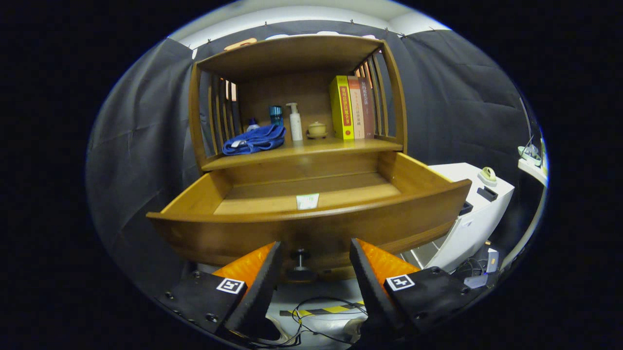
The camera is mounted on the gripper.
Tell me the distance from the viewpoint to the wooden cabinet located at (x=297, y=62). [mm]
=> 465 millimetres from the camera.
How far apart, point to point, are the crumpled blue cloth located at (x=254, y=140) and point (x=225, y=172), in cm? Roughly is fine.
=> Roughly 15 centimetres in a straight line.
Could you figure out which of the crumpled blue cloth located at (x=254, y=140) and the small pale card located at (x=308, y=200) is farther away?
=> The crumpled blue cloth, I'd say.
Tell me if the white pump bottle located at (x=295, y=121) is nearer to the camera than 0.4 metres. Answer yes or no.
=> No
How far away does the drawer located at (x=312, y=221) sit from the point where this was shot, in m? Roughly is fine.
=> Its depth is about 0.15 metres.
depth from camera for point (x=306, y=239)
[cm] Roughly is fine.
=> 16 centimetres, roughly.
